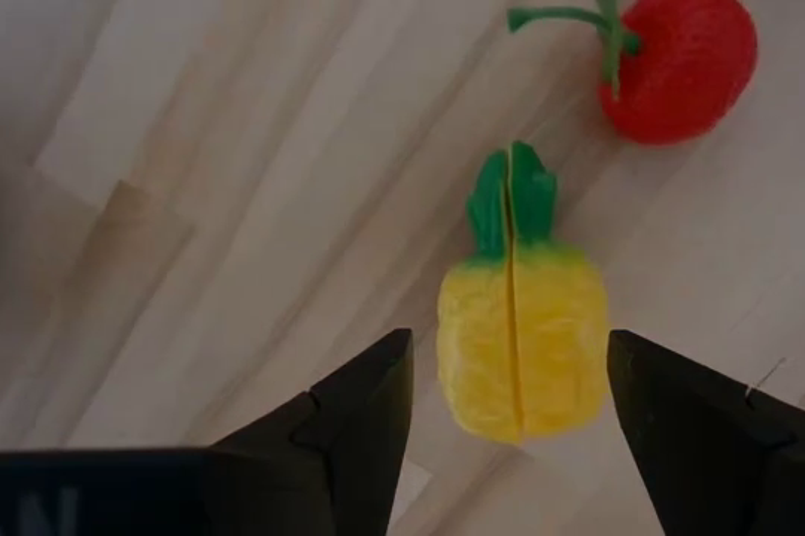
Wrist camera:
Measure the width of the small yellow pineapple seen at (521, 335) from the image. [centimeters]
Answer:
4.3 centimeters.
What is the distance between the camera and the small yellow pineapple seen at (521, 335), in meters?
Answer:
0.117 meters.
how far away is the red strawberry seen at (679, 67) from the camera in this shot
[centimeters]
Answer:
11.5 centimeters.
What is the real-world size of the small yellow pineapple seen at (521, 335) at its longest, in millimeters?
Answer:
79 millimeters.
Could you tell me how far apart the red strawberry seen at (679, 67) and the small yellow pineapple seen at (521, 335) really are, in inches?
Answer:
2.9 inches.
